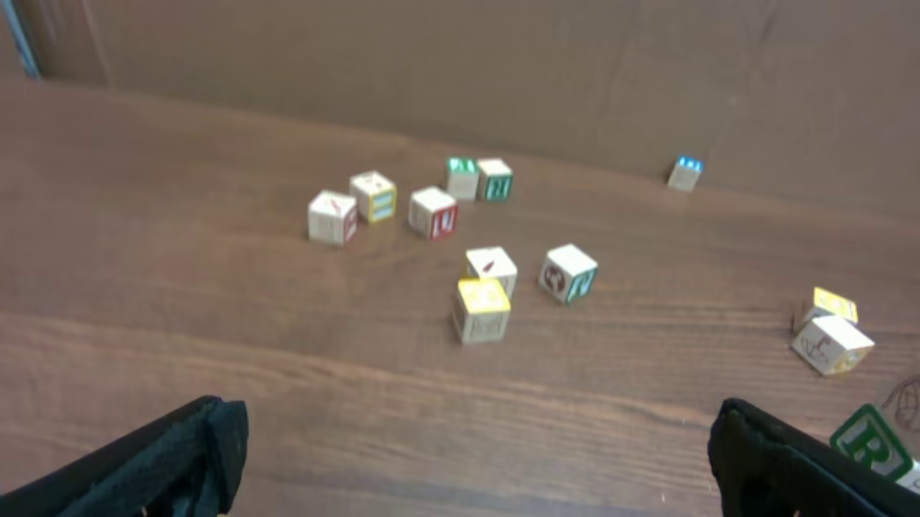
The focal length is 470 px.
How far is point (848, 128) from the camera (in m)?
0.554
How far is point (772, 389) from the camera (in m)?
0.321
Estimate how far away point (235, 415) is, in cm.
8.8
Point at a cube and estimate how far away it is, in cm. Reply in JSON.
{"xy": [569, 267], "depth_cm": 35.3}
